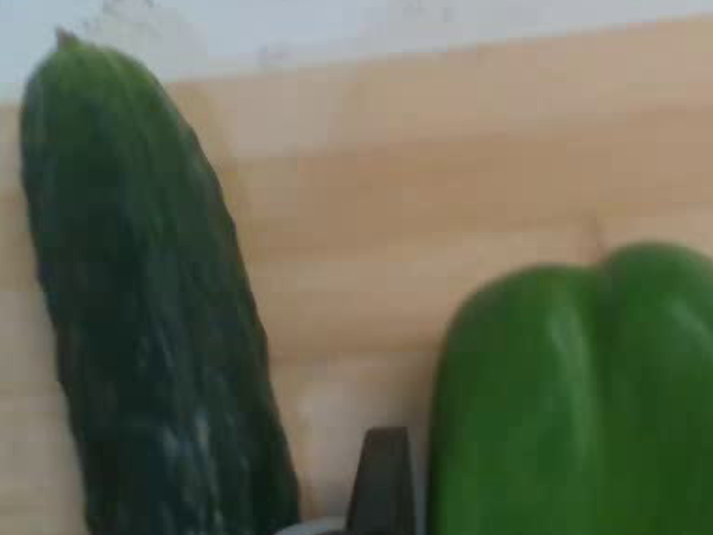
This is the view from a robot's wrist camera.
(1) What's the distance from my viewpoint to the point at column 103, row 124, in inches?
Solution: 9.4 inches
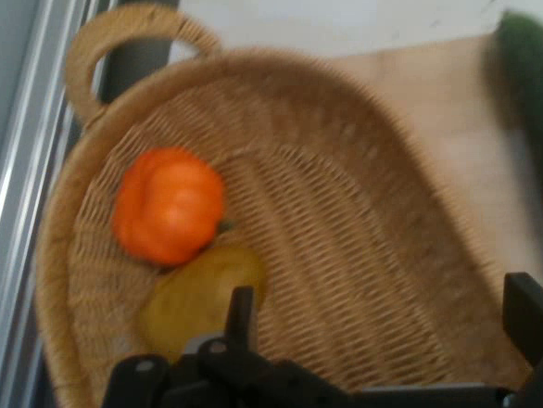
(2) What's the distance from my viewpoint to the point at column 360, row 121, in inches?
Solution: 13.9 inches
